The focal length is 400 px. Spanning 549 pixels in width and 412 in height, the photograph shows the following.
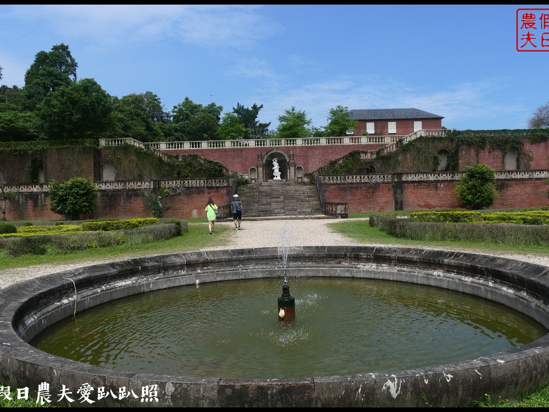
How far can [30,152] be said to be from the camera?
34.8 m

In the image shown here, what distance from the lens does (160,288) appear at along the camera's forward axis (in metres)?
8.05

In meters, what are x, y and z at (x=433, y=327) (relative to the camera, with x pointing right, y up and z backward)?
(2.25, -1.72, -5.60)

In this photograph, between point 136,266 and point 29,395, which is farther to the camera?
point 136,266

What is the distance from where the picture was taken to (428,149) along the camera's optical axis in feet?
106

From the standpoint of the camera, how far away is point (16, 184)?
2713 cm

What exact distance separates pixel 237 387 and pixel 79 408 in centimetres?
135

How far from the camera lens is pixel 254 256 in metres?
9.10

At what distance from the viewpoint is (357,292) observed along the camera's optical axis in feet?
24.5

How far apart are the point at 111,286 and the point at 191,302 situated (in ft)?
5.17

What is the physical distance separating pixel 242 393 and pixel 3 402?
82.8 inches

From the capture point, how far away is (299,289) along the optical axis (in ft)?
25.8

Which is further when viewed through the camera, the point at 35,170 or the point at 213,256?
the point at 35,170

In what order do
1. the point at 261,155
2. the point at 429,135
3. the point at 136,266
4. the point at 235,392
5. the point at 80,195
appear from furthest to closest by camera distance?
the point at 261,155 > the point at 429,135 > the point at 80,195 > the point at 136,266 > the point at 235,392

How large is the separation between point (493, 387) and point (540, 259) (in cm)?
694

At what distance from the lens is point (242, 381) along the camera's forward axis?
120 inches

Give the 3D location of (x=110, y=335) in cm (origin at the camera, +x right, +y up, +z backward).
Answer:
(-235, -186, -571)

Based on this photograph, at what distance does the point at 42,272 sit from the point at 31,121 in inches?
1622

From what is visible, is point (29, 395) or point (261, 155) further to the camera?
point (261, 155)

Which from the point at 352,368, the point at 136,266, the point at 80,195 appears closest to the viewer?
the point at 352,368

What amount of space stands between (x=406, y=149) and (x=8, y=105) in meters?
44.1

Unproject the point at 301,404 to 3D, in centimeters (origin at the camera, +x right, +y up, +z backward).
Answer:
(21, -150, -300)

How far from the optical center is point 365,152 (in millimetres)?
32541
